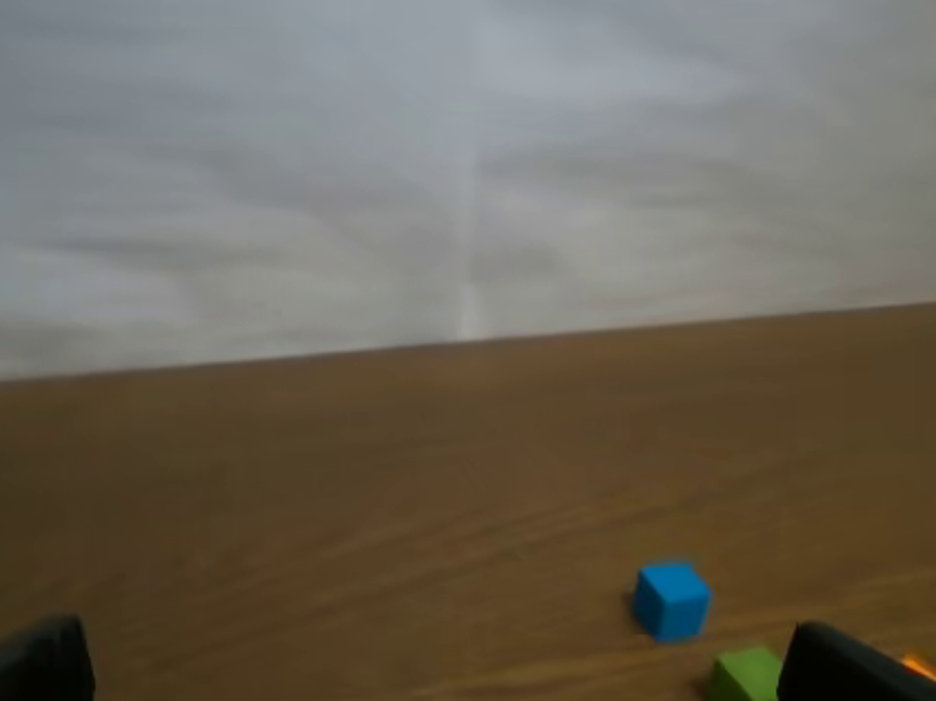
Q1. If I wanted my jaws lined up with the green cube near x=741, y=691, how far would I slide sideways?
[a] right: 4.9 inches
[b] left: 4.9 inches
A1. a

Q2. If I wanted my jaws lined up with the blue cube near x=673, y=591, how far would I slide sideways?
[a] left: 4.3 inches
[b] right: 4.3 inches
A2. b

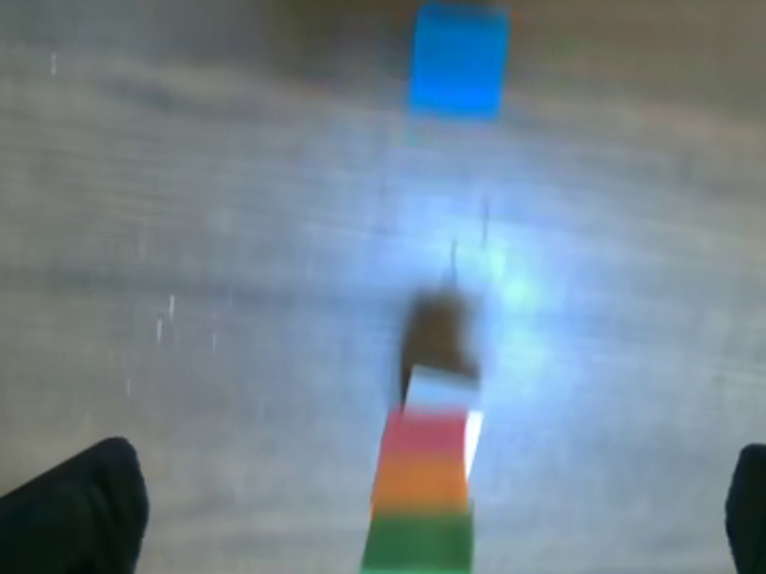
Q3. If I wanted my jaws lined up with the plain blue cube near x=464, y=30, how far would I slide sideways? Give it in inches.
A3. right: 0.2 inches

